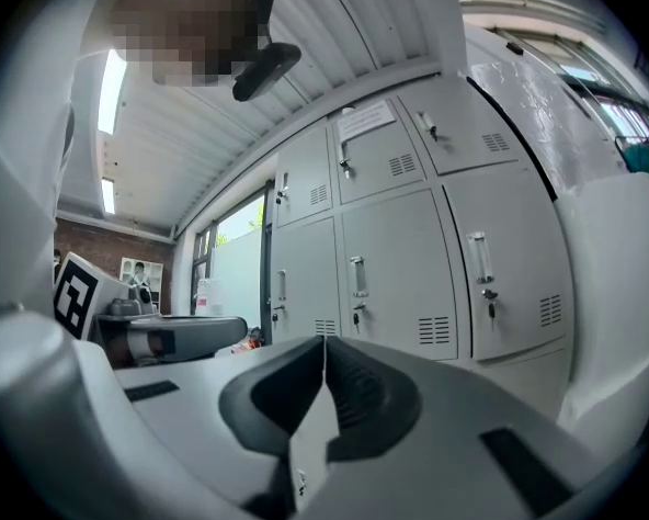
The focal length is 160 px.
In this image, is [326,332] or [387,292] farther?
[326,332]

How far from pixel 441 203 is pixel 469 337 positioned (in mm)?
320

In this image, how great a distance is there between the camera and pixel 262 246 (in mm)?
1777

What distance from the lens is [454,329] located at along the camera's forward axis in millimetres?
295

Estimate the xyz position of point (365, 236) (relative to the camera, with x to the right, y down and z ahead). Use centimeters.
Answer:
(11.3, -6.5, 44.3)

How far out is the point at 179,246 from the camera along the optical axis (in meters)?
3.176

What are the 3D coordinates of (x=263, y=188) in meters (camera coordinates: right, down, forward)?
(-0.857, -1.001, 2.123)

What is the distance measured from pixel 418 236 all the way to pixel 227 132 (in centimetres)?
222.1

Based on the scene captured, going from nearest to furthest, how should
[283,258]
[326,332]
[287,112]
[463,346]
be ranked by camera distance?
[463,346] → [326,332] → [283,258] → [287,112]

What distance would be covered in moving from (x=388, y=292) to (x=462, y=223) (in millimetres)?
244

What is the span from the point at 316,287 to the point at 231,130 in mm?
2078

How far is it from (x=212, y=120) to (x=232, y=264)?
1.875 meters

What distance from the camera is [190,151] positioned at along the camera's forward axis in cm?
154.2

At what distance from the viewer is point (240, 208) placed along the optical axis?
244.7 centimetres

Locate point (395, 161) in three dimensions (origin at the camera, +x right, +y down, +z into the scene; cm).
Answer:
(21.0, -29.1, 42.2)

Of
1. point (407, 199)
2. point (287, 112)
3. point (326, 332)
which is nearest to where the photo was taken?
point (407, 199)

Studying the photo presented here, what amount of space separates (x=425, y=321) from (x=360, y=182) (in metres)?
0.428

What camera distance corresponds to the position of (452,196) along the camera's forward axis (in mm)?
329

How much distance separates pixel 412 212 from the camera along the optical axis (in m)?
0.382

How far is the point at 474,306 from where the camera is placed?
10.95 inches

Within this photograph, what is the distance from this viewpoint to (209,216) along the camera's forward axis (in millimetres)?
2706

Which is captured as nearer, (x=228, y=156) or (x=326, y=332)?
(x=326, y=332)

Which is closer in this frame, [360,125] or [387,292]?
[387,292]
